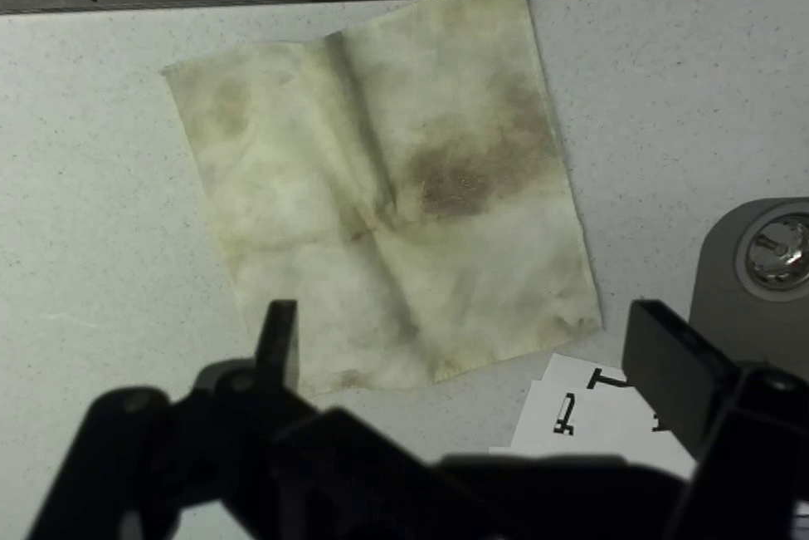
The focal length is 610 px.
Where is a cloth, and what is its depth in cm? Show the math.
Position in the image: (373, 139)
Edge pixels: (344, 30), (438, 379)
Apparent size = sqrt((438 - 344)^2 + (379 - 30)^2) = 361 px
Real size: about 28.9 cm
Distance from the camera = focal length * real size / apparent size = 610 * 28.9 / 361 = 48.8 cm
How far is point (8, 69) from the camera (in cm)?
43.4
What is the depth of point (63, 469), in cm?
9.3
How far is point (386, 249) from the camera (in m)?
0.479
